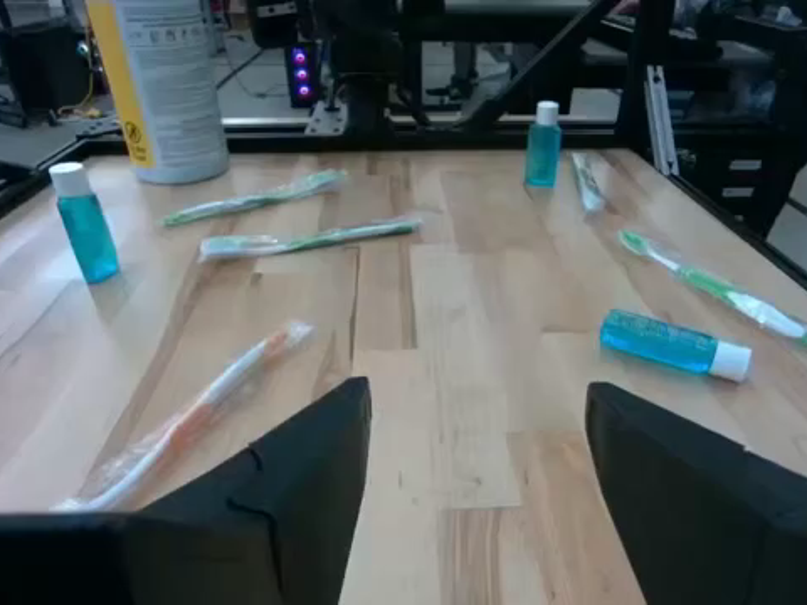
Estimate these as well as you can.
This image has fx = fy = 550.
1. How far should I advance the hand so its fingertips are level with the small blue bottle @ (636, 335) in cm?
~22.7 cm
2. Give the along-axis distance from the fingertip plane to the white cap @ (730, 367). [cm]
~20.3 cm
